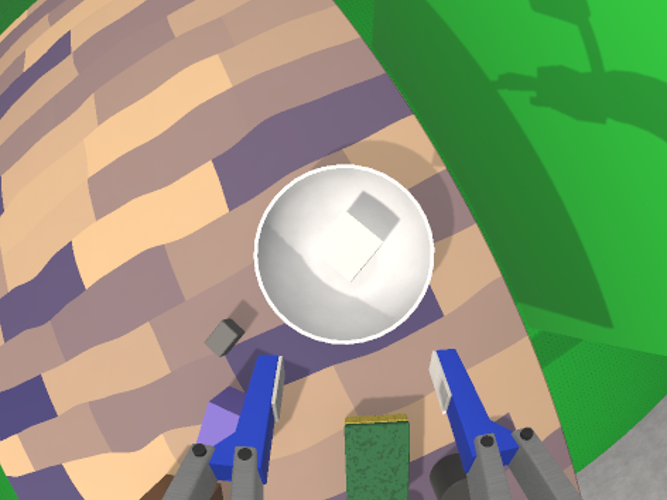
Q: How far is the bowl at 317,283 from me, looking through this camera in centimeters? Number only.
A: 30
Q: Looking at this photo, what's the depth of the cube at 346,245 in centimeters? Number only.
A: 27
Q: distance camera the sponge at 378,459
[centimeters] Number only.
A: 27
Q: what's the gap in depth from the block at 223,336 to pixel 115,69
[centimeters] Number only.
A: 6
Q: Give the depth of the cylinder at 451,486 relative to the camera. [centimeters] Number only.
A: 24
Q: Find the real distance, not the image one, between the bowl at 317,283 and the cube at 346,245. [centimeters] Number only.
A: 6
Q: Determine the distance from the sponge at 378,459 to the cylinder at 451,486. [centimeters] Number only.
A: 7
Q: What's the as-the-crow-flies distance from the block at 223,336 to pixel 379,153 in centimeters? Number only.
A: 21
